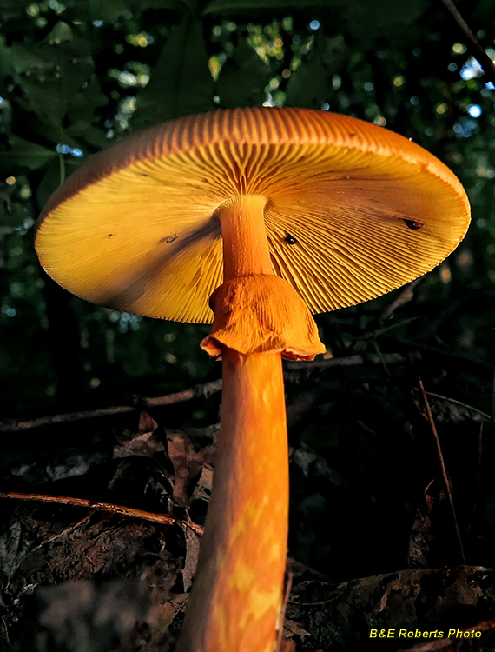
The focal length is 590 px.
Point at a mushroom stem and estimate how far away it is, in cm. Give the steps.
Position in the image: (244, 236)
Endpoints: (242, 195), (247, 276)
Size in the image = √((247 − 242)² + (276 − 195)²) = 81 px
Physical size ≈ 1.9 cm
Depth = focal length × physical size / size in the image = 590 × 1.9 / 81 = 13.8 cm
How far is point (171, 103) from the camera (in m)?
0.16
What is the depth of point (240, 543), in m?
0.11
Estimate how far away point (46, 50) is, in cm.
16.0
